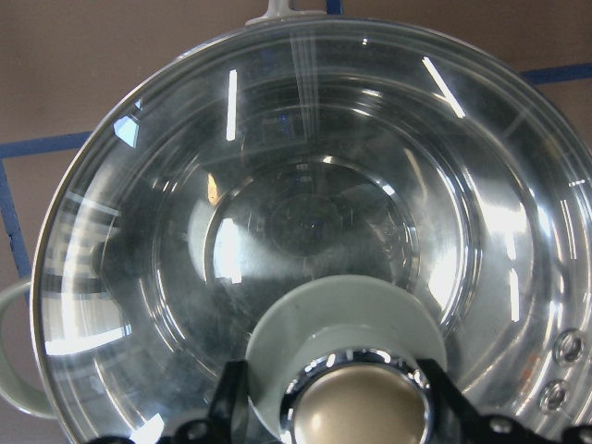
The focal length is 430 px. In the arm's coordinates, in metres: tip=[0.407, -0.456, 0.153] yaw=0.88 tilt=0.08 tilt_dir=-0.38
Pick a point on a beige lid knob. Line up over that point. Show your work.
Beige lid knob: pixel (363, 402)
Going straight down, the gripper lands at: (312, 282)
Error right in the picture: about 0.006 m
Error up in the picture: about 0.014 m, after correcting for the viewing angle (in raw pixels, the point is below the landing spot)
Picture right, in the arm's axes = (cos(yaw), sin(yaw)) = (cos(0.88), sin(0.88)) = (0.637, 0.771)
Picture up, in the arm's axes = (-sin(yaw), cos(yaw)) = (-0.771, 0.637)
Move = error right * picture right + error up * picture up = 0.006 * (0.637, 0.771) + 0.014 * (-0.771, 0.637) = (-0.007, 0.014) m
New position = tip + move = (0.407, -0.456) + (-0.007, 0.014) = (0.400, -0.442) m
Distance to move = sqrt((-0.007)^2 + 0.014^2) = 0.016 m
Lined up before moving (within 0.02 m)? 0.016 < 0.02, so yes
